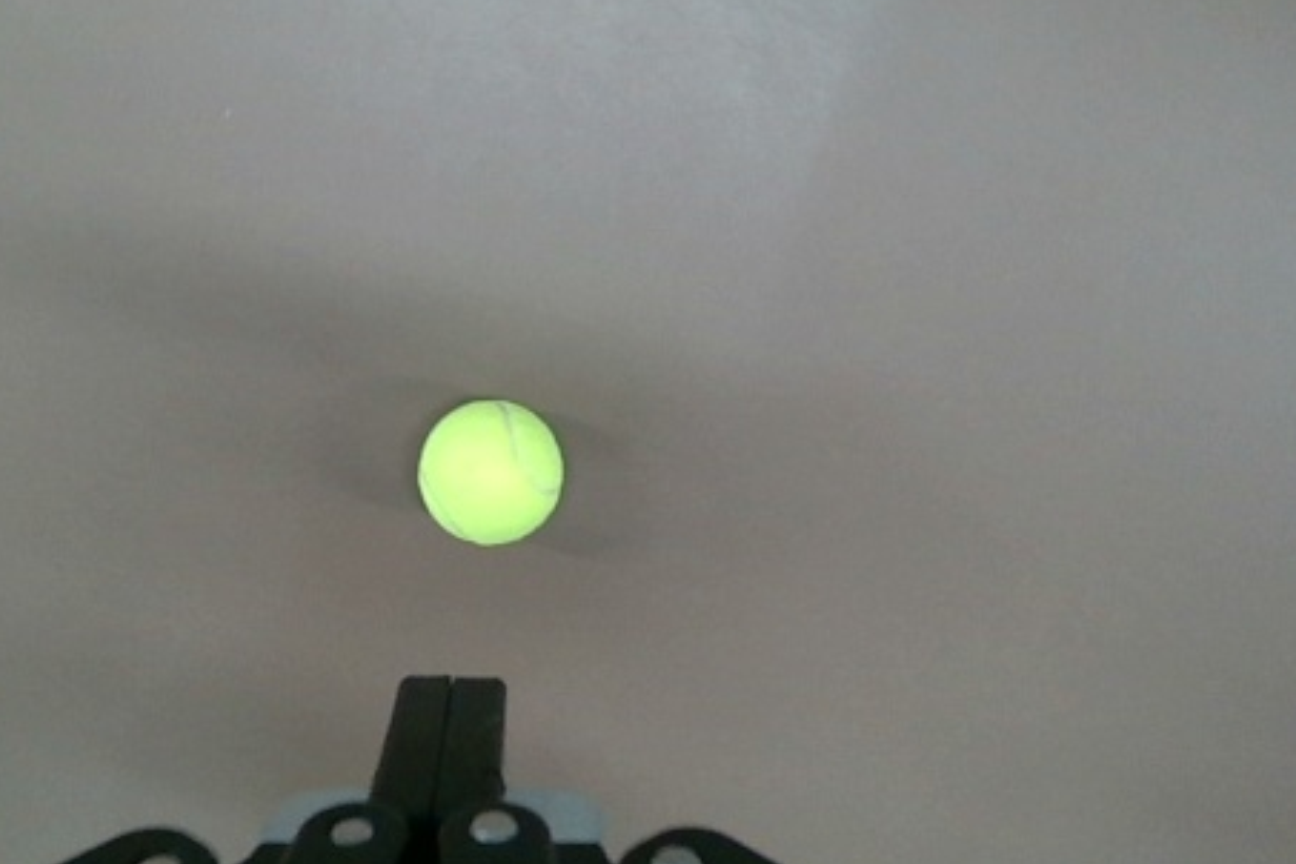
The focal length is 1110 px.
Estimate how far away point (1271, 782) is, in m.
0.58
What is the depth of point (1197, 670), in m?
0.57
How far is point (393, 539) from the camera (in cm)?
54.9
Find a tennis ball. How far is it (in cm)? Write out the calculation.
Location: (493, 467)
Opposite edges: (490, 401), (490, 545)
Size in pixels = 545 - 401 = 144 px
True size ~ 6.5 cm
Depth = focal length * true size / size in pixels = 1110 * 6.5 / 144 = 50.1 cm
